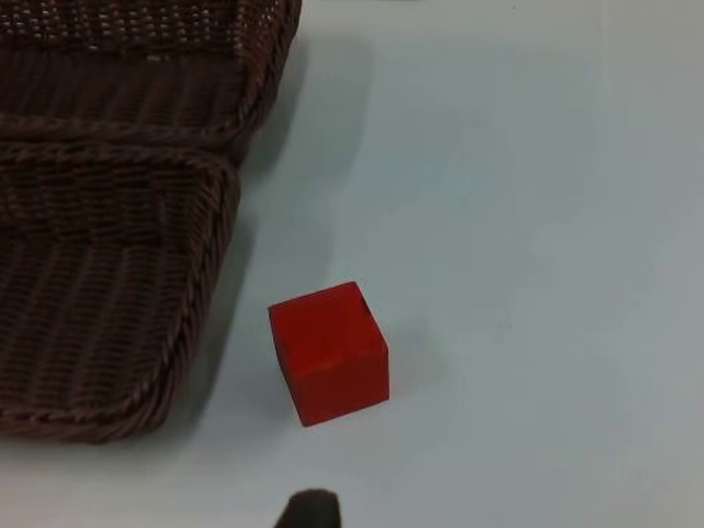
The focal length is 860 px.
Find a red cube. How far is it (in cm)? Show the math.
Pixel: (330, 344)
Edge pixels: (313, 295), (351, 410)
Size in pixels = √((351 − 313)² + (410 − 295)²) = 121 px
Physical size ≈ 6.4 cm
Depth = focal length × physical size / size in pixels = 860 × 6.4 / 121 = 45.5 cm
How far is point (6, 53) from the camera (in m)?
0.670
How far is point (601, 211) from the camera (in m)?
0.553
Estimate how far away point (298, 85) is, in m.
0.653
